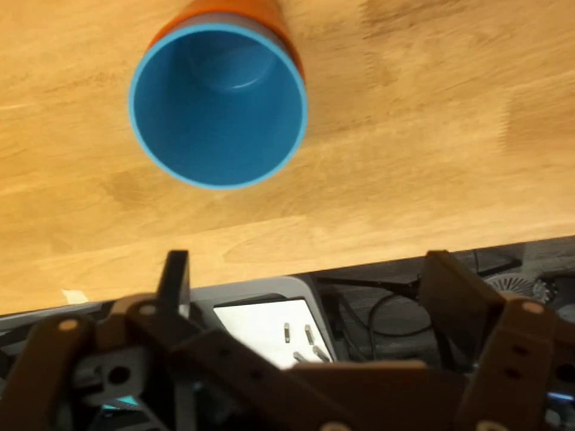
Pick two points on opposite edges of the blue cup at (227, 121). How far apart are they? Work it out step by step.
True size ≈ 8.3 cm
Endpoints: (174, 28), (261, 180)
Size in pixels = √((261 - 174)² + (180 - 28)²) = 175 px
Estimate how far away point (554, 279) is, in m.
1.374
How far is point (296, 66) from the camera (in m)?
0.195
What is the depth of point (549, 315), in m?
0.113
